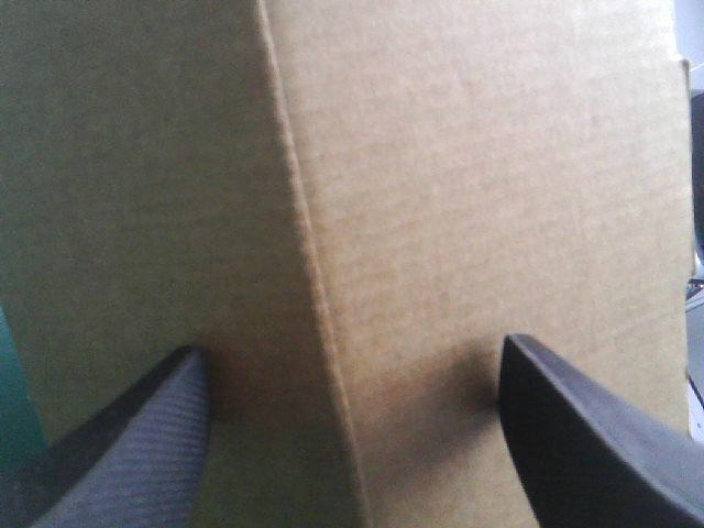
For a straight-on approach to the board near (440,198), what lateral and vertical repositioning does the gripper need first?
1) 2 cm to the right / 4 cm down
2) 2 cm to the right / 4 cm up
2

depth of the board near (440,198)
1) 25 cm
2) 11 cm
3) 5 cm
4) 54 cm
2

